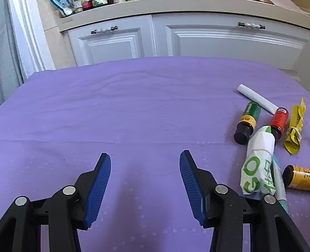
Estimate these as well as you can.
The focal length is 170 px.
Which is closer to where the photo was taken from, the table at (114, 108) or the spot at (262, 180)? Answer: spot at (262, 180)
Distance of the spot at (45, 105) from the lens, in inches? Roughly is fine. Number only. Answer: 12
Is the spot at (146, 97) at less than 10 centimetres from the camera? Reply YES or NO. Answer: NO
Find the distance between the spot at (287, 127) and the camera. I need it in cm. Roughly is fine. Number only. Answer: 20
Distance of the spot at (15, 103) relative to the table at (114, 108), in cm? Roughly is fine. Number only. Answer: 29
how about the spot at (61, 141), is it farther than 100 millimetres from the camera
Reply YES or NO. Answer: YES
